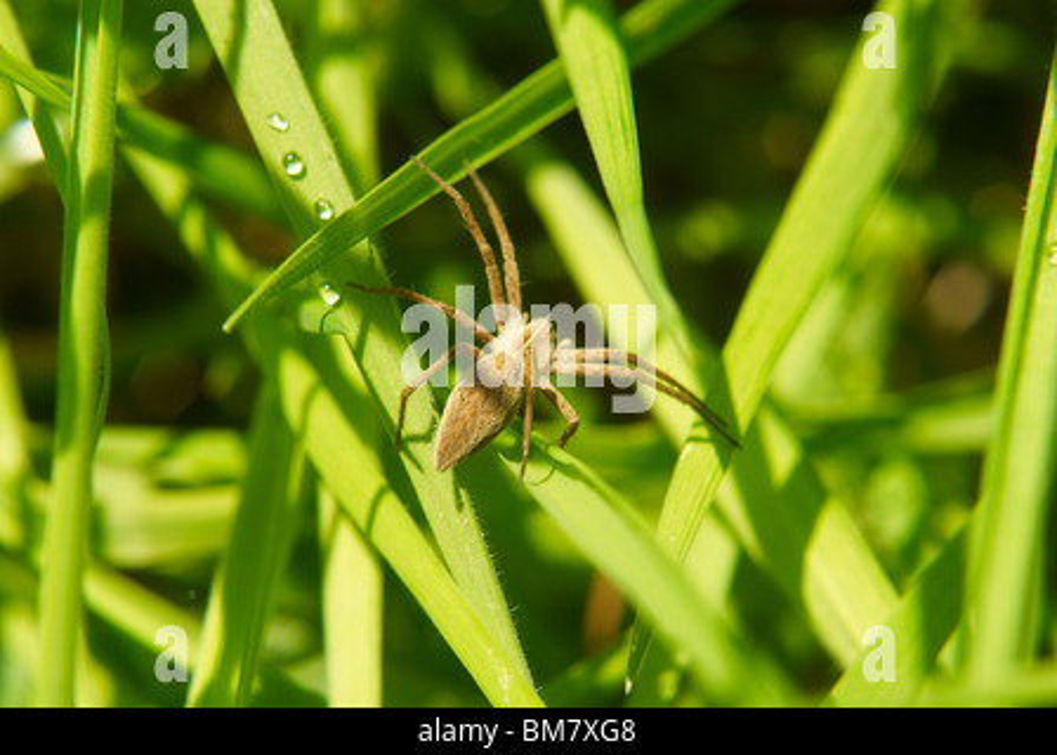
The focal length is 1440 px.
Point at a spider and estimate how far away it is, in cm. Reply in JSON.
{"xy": [515, 355], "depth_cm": 10.7}
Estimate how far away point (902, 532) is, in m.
0.122
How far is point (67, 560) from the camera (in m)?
0.088
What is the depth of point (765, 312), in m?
0.095
